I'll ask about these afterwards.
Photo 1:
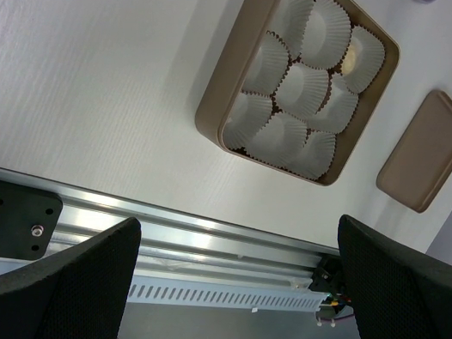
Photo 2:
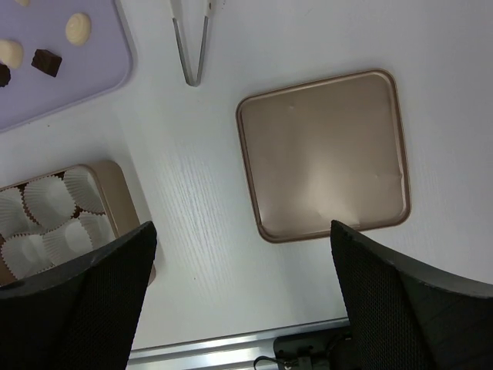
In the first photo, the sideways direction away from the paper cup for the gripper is left.
